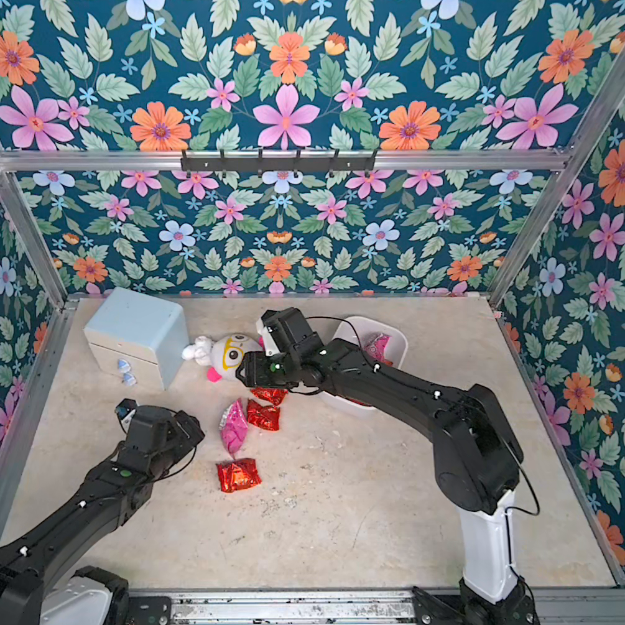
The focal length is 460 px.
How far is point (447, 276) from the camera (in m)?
1.218
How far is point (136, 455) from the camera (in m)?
0.678
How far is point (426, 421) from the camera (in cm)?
54.5
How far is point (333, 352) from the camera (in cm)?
69.4
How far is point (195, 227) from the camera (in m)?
1.097
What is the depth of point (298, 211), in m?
1.069
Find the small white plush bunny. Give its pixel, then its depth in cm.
(199, 349), 105.7 cm
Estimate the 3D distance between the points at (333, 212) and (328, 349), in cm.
48.7
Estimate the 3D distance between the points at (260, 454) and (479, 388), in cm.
50.3
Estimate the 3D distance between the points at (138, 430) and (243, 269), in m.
0.628
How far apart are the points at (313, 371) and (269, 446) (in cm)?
32.6
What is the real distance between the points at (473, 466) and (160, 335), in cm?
63.5
